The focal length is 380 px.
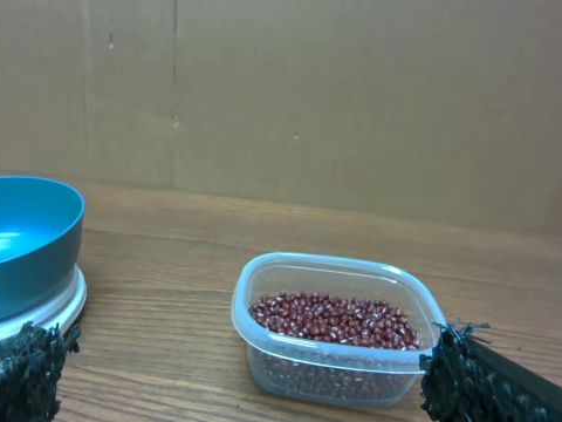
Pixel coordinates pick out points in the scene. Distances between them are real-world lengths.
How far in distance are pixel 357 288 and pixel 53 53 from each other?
1.834 feet

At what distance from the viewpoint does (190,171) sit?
62.4cm

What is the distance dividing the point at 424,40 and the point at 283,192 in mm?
296

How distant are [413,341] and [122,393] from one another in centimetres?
22.9

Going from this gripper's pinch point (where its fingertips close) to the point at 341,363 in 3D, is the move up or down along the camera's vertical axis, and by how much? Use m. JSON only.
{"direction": "down", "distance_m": 0.066}

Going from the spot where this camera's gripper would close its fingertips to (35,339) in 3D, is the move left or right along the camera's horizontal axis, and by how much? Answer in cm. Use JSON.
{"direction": "left", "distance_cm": 4.6}

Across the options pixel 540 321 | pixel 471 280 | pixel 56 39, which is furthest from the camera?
pixel 56 39

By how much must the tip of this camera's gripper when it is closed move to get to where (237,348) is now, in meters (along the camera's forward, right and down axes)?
(0.243, -0.032, 0.088)

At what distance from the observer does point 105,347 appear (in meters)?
0.32

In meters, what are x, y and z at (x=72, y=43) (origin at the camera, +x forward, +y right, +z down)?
(0.546, -0.316, -0.253)

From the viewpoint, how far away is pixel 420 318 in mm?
318

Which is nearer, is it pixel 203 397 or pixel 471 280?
pixel 203 397

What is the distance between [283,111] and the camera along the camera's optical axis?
577 millimetres

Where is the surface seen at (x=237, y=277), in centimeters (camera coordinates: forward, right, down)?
(43.5, -5.1, 7.6)

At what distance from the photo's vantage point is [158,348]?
1.067ft

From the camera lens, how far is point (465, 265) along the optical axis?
518mm

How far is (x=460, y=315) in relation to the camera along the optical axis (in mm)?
418

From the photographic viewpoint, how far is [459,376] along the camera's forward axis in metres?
0.09

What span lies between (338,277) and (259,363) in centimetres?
11.7

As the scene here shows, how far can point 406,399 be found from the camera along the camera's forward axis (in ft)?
1.01

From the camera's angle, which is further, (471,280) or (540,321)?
(471,280)

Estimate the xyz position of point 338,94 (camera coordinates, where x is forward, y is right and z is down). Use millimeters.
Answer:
(563, 84, -171)

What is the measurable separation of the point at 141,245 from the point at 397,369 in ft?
1.11

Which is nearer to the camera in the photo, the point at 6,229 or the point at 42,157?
the point at 6,229

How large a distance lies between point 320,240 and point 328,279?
0.18 meters

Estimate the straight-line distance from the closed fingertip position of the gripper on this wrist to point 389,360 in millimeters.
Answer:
185

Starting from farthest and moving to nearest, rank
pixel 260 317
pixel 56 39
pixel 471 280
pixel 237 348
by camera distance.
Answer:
pixel 56 39
pixel 471 280
pixel 237 348
pixel 260 317
